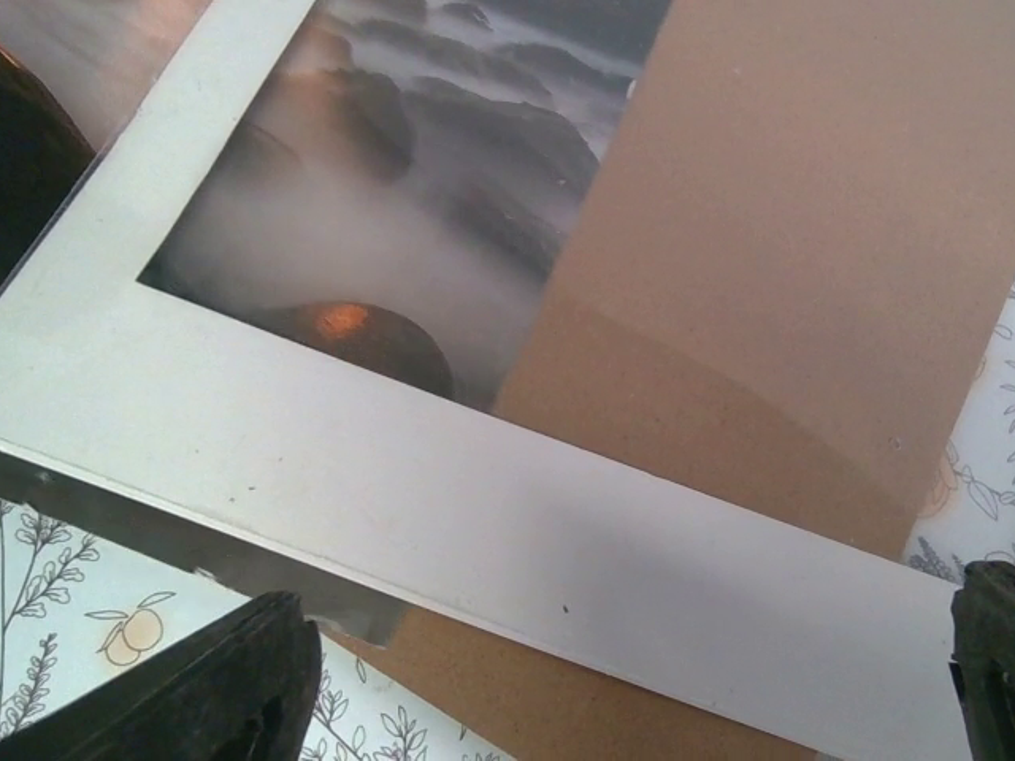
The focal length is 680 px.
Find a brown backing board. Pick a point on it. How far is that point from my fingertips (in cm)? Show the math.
Where the fingertips would meet: at (608, 628), depth ≈ 9.5 cm
Brown backing board: at (785, 273), depth ≈ 20.3 cm
Ahead = object depth - fingertip depth = 20.3 - 9.5 = 10.8 cm
Right of the fingertips ≈ 5.5 cm
Down from the fingertips ≈ -6.8 cm
Total distance = √(ahead² + right² + down²) = √(10.8² + 5.5² + (-6.8)²) = 13.9 cm
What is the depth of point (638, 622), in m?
0.17
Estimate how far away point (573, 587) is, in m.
0.17
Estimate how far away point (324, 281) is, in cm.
18.8
